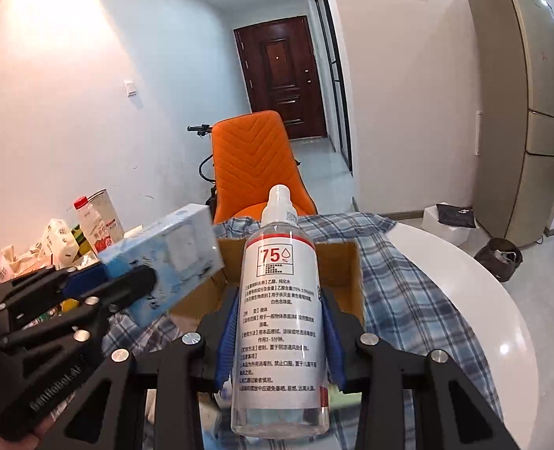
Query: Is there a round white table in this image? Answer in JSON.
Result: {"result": true}
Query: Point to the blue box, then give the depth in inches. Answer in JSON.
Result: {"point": [167, 255], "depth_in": 5.9}
